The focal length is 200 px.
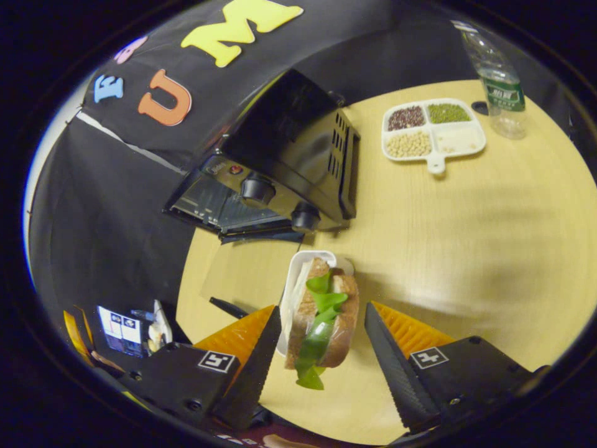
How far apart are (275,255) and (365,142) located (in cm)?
28.2

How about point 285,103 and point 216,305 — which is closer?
point 285,103

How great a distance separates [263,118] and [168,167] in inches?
37.74

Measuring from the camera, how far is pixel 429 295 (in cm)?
16.1

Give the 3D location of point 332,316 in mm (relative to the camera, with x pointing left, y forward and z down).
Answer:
(-20, 109, 64)

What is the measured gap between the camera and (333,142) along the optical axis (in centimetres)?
25.8

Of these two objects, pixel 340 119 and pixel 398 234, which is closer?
pixel 398 234

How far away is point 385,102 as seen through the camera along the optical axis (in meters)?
0.321

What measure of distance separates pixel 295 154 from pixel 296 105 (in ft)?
0.287

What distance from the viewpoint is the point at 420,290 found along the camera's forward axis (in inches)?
6.73

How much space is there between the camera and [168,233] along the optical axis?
3.728ft

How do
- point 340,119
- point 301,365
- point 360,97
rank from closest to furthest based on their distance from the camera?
1. point 301,365
2. point 340,119
3. point 360,97

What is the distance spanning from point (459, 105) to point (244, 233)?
19.74 inches

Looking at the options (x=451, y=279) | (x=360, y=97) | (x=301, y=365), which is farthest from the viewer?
(x=360, y=97)

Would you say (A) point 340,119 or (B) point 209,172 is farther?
(A) point 340,119

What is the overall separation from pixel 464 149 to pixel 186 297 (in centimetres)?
96.8

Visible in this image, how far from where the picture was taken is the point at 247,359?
70 millimetres

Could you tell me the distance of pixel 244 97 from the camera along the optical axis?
0.516 metres

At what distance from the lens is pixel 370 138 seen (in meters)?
0.305

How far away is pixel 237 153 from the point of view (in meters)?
0.156

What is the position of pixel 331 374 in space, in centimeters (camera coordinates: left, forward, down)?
(-3.7, 18.6, 21.9)

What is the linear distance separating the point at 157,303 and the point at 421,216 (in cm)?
137.7

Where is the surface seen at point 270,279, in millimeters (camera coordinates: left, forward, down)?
(52, 352, 115)
